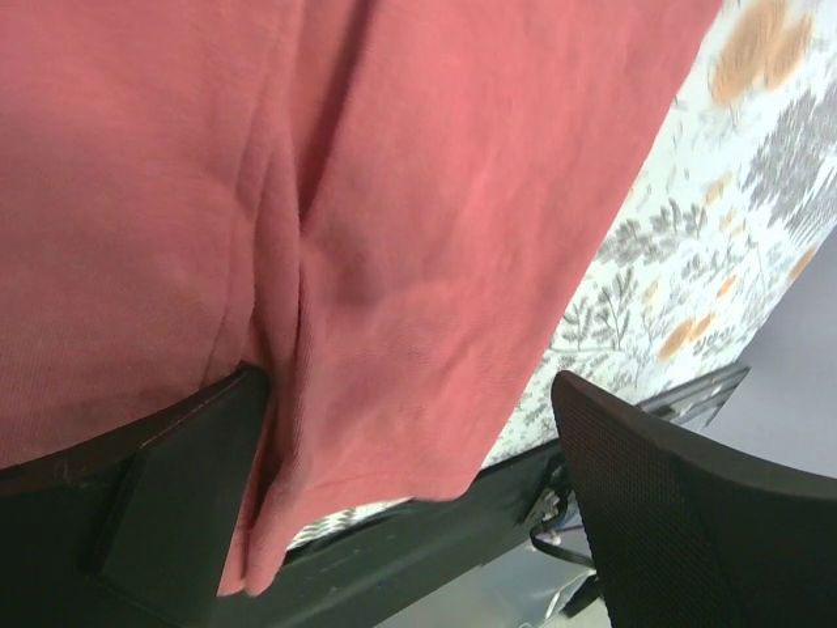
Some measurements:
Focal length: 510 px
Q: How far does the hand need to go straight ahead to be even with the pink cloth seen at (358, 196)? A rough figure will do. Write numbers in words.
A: one inch
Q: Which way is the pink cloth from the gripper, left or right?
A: left
